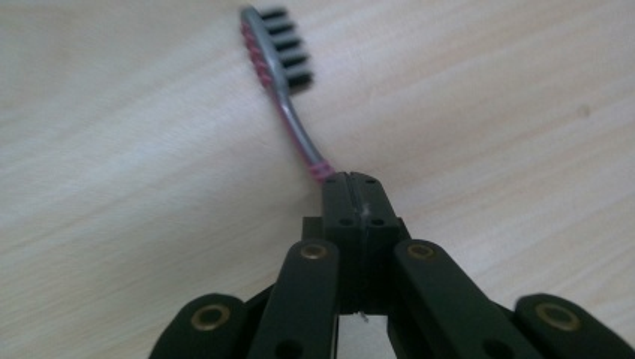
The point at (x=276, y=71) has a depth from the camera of 11cm.
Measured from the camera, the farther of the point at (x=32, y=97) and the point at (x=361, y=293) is the point at (x=32, y=97).
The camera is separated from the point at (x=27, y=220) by 11cm.
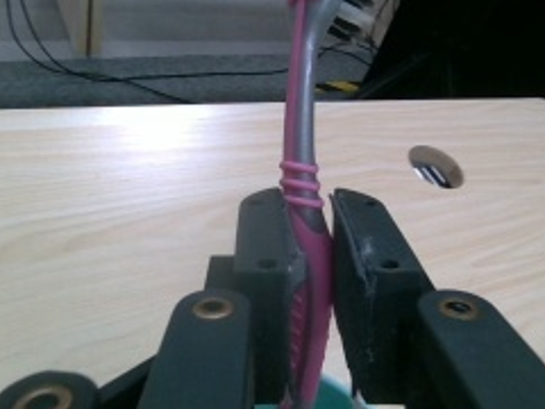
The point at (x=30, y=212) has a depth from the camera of 26cm.
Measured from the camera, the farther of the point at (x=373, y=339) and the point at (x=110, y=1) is the point at (x=110, y=1).
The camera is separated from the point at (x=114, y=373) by 22cm.
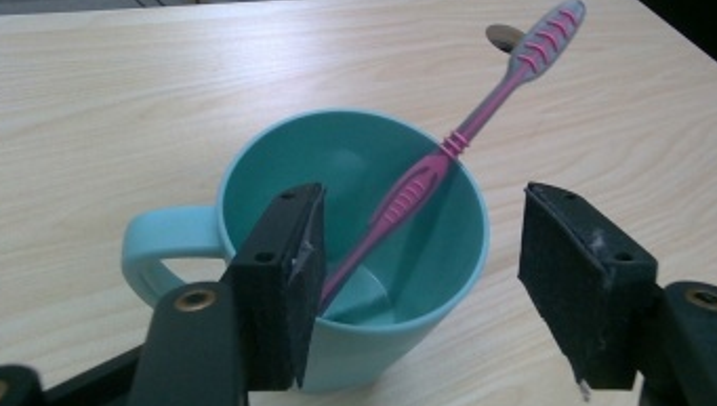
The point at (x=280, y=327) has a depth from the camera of 7cm.
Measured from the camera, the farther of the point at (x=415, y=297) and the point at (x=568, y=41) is the point at (x=415, y=297).
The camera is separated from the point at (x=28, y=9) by 129cm.
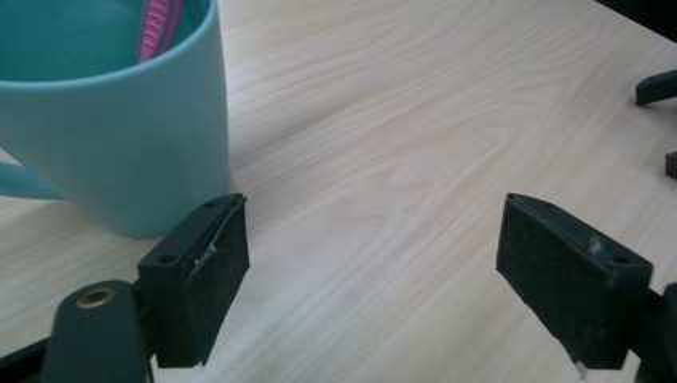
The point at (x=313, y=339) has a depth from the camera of 16cm.
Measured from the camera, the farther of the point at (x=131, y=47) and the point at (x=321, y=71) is the point at (x=321, y=71).
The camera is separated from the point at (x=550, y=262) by 8cm.
